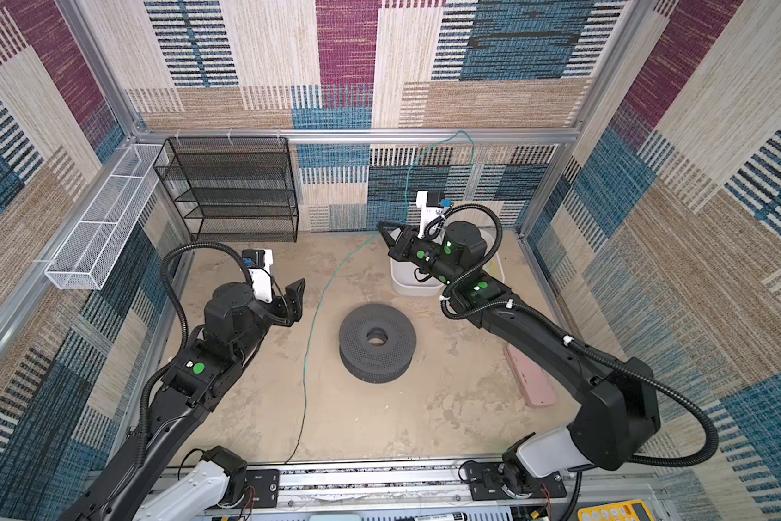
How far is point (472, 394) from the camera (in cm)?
87.6
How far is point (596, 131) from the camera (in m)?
0.928
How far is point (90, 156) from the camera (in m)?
0.803
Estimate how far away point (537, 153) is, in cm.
106.5
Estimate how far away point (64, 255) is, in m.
0.675
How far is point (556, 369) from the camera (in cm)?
49.3
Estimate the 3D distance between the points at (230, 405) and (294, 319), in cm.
38.1
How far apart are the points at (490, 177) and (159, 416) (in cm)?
109.6
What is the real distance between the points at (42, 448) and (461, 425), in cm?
85.8
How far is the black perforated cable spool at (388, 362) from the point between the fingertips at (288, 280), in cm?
34.4
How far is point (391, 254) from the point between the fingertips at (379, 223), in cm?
9.8
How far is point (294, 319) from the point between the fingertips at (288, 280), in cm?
10.2
